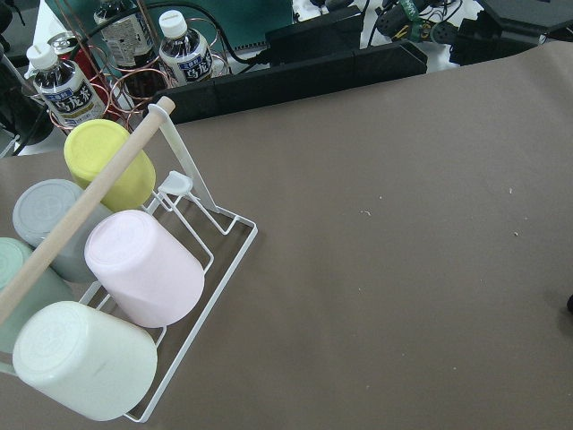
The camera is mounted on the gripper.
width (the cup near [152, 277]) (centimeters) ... 6.3
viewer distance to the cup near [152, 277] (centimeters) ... 30.9
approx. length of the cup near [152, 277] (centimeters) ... 10.0
